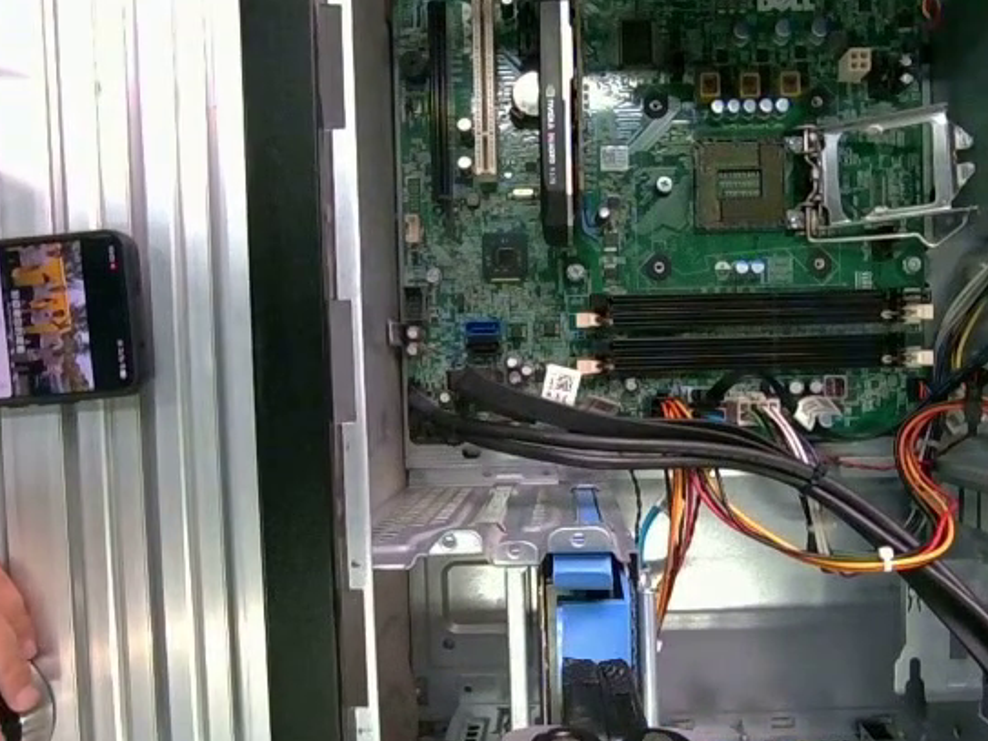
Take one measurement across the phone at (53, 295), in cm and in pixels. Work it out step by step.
Real size ≈ 7.9 cm
Endpoints: (48, 236), (63, 401)
Apparent size = sqrt((63 - 48)^2 + (401 - 236)^2) = 166 px
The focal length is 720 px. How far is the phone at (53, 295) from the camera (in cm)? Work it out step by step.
Distance = focal length * real size / apparent size = 720 * 7.9 / 166 = 34.3 cm
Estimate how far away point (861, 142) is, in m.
0.331
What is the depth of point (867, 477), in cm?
33.8
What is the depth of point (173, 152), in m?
0.352
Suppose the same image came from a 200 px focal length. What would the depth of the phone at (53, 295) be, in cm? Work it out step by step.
Distance = focal length * real size / apparent size = 200 * 7.9 / 166 = 9.5 cm
